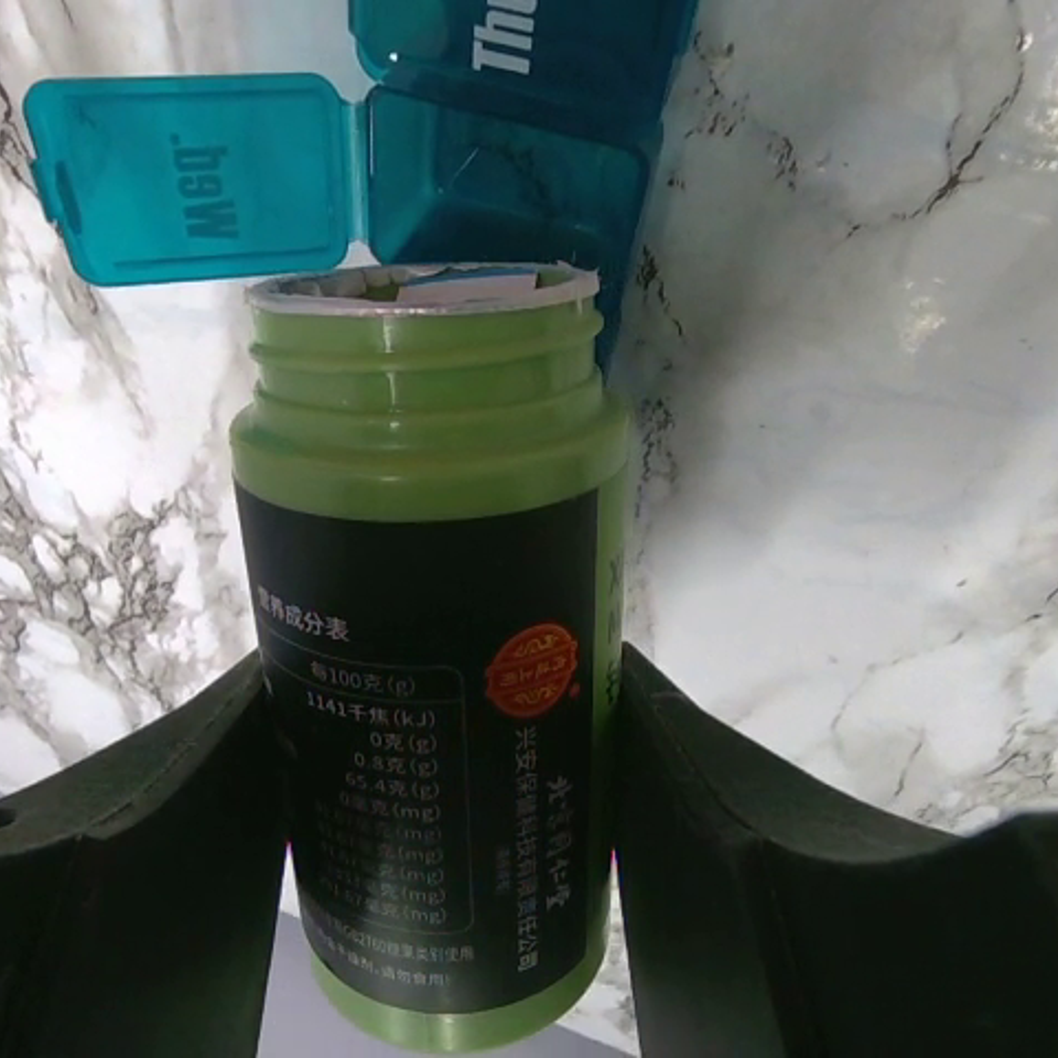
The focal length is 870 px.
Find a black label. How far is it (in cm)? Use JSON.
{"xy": [422, 750], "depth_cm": 10.2}
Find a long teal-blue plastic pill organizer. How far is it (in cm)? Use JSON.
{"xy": [510, 166], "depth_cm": 11.1}
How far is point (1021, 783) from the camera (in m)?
0.203
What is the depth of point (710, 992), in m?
0.064
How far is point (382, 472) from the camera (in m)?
0.090
